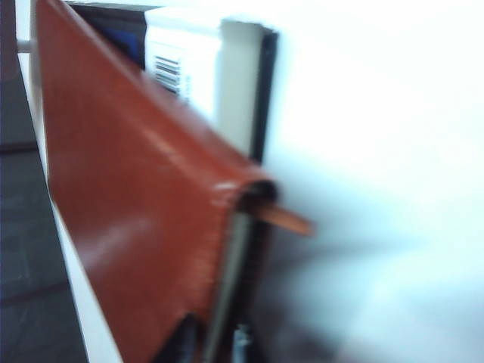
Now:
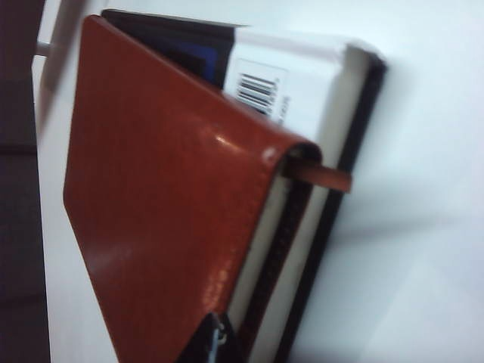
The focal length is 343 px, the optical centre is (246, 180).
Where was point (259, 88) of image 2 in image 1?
[168, 68]
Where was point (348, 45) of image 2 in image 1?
[223, 21]
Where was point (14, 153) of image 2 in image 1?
[27, 151]
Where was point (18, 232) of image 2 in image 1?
[43, 225]
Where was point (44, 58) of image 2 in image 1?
[28, 55]
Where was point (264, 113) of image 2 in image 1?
[175, 92]
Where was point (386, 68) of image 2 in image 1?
[277, 35]
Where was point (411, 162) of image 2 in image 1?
[305, 125]
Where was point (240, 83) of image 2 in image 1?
[156, 65]
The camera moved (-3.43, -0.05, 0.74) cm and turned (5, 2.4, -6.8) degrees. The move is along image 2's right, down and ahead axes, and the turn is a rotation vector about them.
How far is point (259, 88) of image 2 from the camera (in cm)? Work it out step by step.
Match in image 1: (168, 68)
Lens distortion: small
Without the rotation = (168, 68) rotated by (-5, -2.4, 6.8) degrees = (167, 90)
Disparity in x = 167 - 259 = -92 px
Pixels from centre = 167 - 246 = -79 px
Depth = (focal length * move right - pixels from centre * move ahead) / disparity = (343 * (-3.43) - (-79) * 0.74) / (-92) = (-1176.49 - (-58.46)) / (-92) = -1118.03 / (-92) = 12.2 cm
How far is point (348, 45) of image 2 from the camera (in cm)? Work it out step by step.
Match in image 1: (223, 21)
Lens distortion: small
Without the rotation = (223, 21) rotated by (-5, -2.4, 6.8) degrees = (226, 53)
Disparity in x = 226 - 348 = -122 px
Pixels from centre = 226 - 246 = -20 px
Depth = (focal length * move right - pixels from centre * move ahead) / disparity = (343 * (-3.43) - (-20) * 0.74) / (-122) = (-1176.49 - (-14.8)) / (-122) = -1161.69 / (-122) = 9.5 cm
